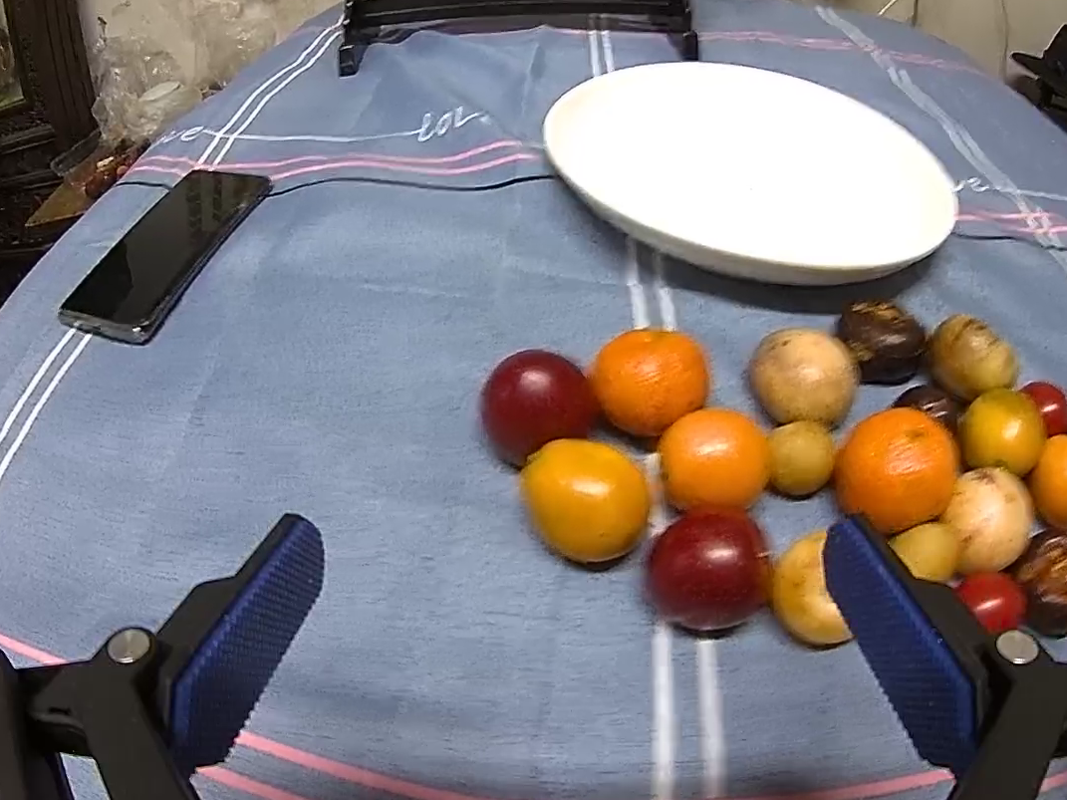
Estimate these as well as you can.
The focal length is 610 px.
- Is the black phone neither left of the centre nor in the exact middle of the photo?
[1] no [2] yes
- 1
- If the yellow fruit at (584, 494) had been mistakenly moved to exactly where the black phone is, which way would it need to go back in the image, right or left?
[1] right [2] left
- 1
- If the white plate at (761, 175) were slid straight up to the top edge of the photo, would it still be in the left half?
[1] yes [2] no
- 2
